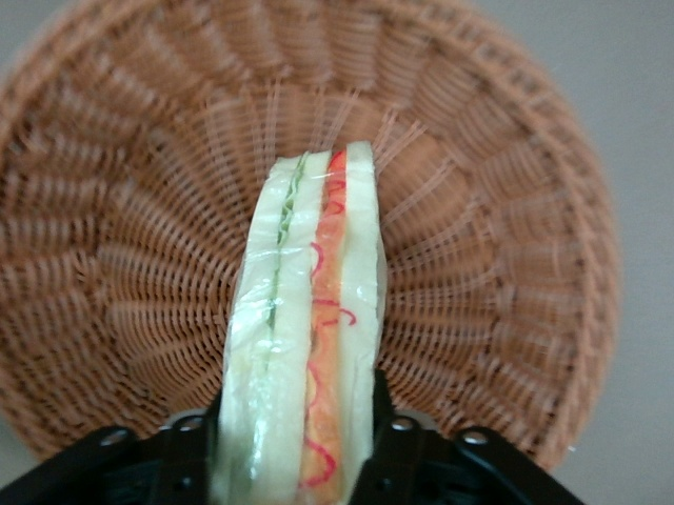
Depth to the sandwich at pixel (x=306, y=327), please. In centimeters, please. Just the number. 13.1
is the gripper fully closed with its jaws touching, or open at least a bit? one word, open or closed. open
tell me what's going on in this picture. a black gripper is holding a wrapped sandwich with white bread and green and orange layers of filling. behind it is a round brown wicker basket that looks otherwise empty, sitting on a plain grey surface.
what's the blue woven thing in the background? it's brown, not blue
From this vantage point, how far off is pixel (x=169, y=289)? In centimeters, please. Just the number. 22.7
